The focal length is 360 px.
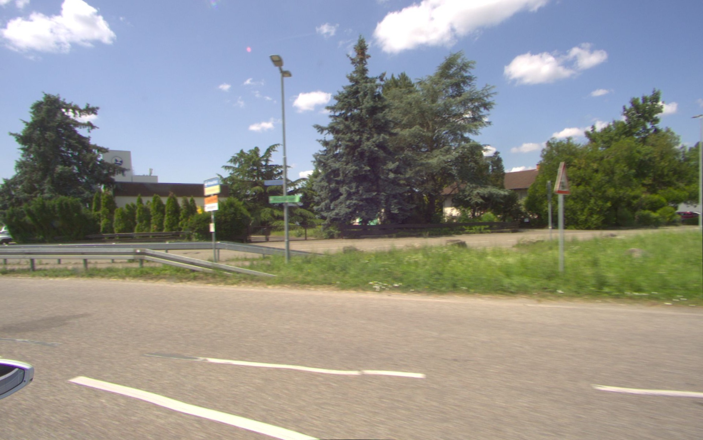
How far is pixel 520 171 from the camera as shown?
159 feet

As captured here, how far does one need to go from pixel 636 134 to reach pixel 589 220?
20.3 m

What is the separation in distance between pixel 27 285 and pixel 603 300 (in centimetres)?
1342

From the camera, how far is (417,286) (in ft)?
27.0

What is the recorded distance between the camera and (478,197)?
3177 centimetres

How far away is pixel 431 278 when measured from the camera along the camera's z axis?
8438 millimetres

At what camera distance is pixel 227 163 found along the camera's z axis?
4707 cm

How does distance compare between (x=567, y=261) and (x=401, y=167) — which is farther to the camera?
(x=401, y=167)

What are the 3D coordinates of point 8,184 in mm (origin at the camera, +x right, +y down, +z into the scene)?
(-21969, -2577, 22994)

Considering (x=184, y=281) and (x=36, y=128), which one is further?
(x=36, y=128)

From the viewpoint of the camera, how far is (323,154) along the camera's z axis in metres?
28.3

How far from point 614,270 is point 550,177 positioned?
3127 centimetres

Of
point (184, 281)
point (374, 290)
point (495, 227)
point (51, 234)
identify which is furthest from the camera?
point (495, 227)

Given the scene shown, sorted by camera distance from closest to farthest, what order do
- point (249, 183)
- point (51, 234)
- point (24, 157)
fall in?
point (51, 234)
point (24, 157)
point (249, 183)

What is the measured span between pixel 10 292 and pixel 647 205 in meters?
50.8

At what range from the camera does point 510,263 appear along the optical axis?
916cm

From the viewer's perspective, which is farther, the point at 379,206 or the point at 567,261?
the point at 379,206

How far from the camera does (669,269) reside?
26.5 ft

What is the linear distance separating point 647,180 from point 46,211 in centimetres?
5594

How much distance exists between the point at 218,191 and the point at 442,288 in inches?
274

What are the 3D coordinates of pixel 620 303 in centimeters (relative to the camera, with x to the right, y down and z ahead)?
(515, 141, 691)

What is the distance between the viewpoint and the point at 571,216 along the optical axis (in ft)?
114

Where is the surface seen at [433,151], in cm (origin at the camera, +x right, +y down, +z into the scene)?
(829, -736, 3666)
